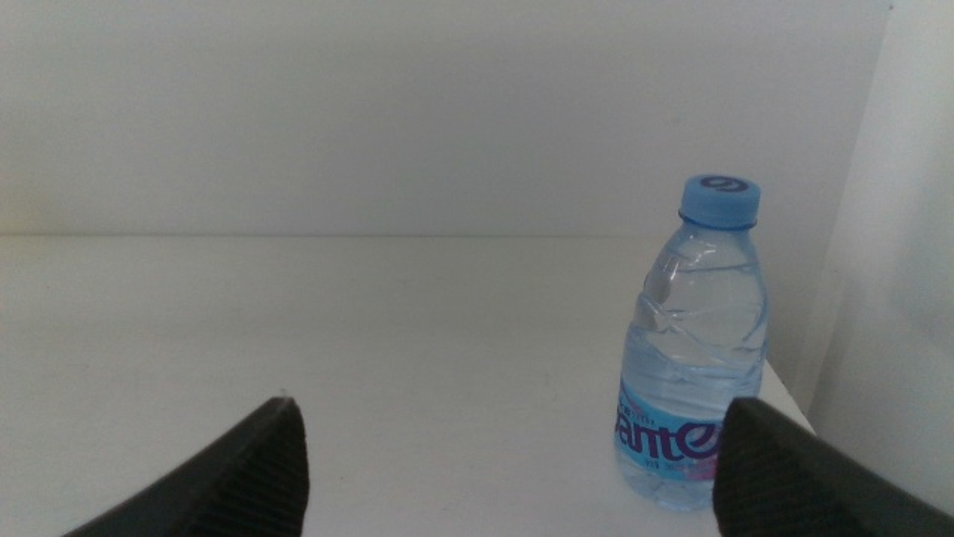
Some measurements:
(1) sideways and vertical correction to aim the gripper at the blue cap? I need it in millimetres. Answer in a sentence.
Solution: The lateral and vertical move bringing the gripper in line with the blue cap is 91mm right and 2mm up.
(2) Need to know: does aligning with the bottle require a leftward move of the jaws?
Solution: No
(3) How far in front of the tool tip does the bottle sit along the tool axis, ignoring sideways offset? I need it in millimetres. Answer in a sentence.
Solution: The along-axis distance from the fingertips to the bottle works out to 167mm.
